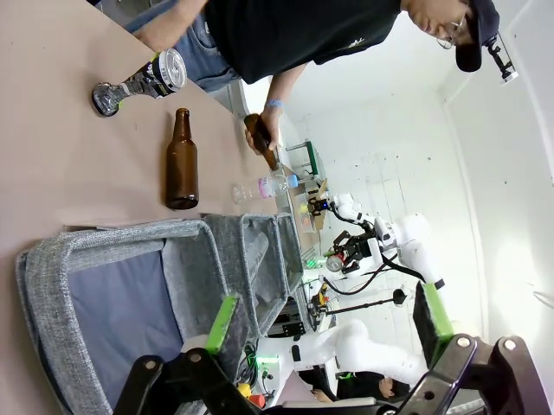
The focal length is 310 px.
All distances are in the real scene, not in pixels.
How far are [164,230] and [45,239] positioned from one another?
140mm

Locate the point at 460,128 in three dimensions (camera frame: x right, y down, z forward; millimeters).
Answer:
(1958, -896, 2867)

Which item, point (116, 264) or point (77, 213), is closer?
point (77, 213)

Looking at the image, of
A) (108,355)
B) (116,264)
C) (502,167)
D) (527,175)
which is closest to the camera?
(108,355)

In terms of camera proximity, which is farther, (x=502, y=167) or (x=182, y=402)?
(x=502, y=167)

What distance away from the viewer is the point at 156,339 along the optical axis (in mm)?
386

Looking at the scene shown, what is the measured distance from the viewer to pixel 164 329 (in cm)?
40.8

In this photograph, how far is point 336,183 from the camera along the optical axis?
11.160 feet

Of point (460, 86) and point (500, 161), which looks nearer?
point (500, 161)

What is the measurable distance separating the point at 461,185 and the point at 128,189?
3446 millimetres

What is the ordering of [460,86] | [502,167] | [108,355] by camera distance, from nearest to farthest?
1. [108,355]
2. [502,167]
3. [460,86]

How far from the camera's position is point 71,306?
18.7 cm

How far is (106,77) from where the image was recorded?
15.23 inches

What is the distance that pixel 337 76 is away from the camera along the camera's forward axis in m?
2.77

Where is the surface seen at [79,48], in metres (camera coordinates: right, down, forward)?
(-0.273, -0.225, 0.328)

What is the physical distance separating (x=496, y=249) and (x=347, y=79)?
2.26 meters

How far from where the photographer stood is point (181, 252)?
0.47 m

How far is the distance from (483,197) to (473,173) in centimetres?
28.0

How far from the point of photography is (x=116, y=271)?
34.6 centimetres

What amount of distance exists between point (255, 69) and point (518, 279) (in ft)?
9.25

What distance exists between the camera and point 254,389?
35.19 inches

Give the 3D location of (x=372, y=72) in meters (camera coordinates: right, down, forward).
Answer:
(0.921, -1.355, 2.731)

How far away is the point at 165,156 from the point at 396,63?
2780mm
